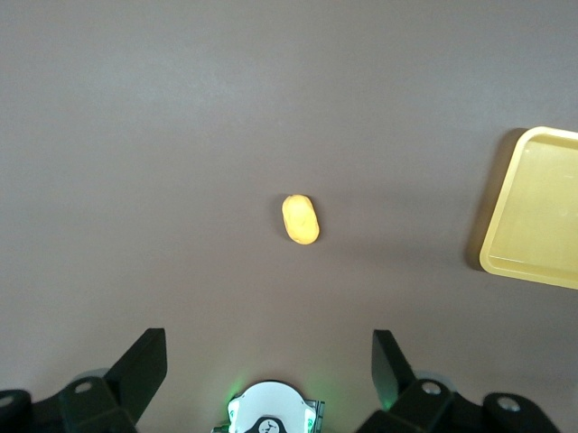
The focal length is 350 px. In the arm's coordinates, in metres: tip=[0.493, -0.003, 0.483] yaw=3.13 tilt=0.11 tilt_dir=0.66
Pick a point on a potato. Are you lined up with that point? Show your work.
Potato: pixel (300, 219)
Spot straight below the gripper: (307, 218)
Error right in the image ≈ -0.012 m
Error up in the image ≈ -0.001 m
Image right, in the arm's axes = (cos(yaw), sin(yaw)) = (cos(3.13), sin(3.13)) = (-1.000, 0.012)
Image up, in the arm's axes = (-sin(yaw), cos(yaw)) = (-0.012, -1.000)
Move = error right × image right + error up × image up = -0.012 × (-1.000, 0.012) + (-0.001) × (-0.012, -1.000) = (0.012, 0.001) m
New position = tip + move = (0.493, -0.003) + (0.012, 0.001) = (0.505, -0.002) m
Distance to move = √(0.012² + 0.001²) = 0.012 m
Lined up (within 0.02 m)? 0.012 < 0.02, so yes
